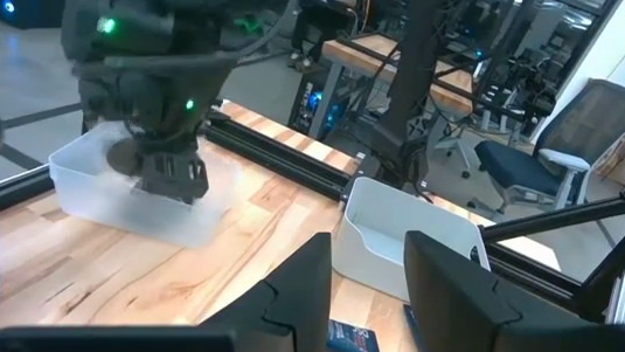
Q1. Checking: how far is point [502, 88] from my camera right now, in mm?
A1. 2148

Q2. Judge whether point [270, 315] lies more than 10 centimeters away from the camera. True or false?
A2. False.

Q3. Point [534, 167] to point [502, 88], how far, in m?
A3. 0.511

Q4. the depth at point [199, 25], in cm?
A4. 31.1

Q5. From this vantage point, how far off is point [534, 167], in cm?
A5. 216.6

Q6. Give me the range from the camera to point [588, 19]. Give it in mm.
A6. 3118

